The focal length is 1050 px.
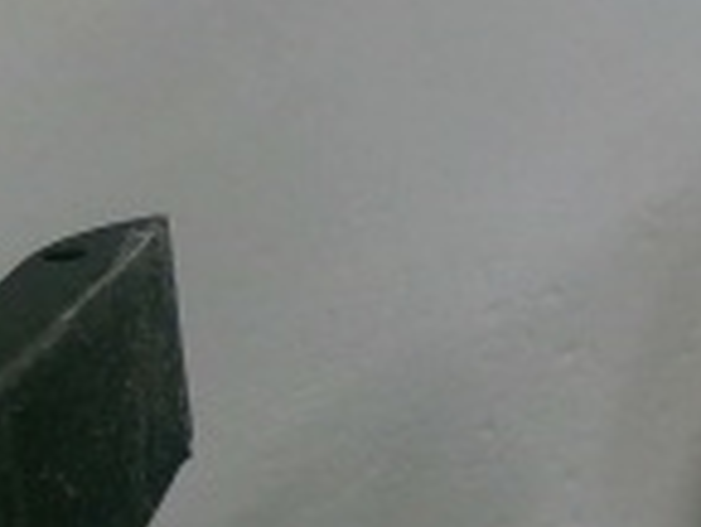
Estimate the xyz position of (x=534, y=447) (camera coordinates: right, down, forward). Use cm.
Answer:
(2.5, 2.5, 14.1)

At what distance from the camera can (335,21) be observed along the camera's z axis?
0.560 feet

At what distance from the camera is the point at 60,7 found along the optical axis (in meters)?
0.173

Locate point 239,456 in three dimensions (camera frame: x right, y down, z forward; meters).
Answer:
(-0.014, 0.026, 0.142)

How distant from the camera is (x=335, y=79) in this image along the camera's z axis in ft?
0.546

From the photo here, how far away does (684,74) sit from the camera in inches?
6.50

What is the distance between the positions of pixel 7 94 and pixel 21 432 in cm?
10.0

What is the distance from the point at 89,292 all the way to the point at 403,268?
0.229ft

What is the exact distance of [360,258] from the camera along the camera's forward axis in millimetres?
154

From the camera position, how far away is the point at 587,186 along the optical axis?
157 millimetres

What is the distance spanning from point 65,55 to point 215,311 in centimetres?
4.9

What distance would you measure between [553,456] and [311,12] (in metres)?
0.081

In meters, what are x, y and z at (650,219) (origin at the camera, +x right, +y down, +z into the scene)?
(0.045, -0.007, 0.155)

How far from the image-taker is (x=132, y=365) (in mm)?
96

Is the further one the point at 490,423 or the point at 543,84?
the point at 543,84

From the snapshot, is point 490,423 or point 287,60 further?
point 287,60

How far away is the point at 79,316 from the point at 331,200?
0.074 meters

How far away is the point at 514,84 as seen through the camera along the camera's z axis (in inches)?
6.50

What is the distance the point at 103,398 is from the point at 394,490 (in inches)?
2.30

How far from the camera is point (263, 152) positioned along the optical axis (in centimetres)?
16.1
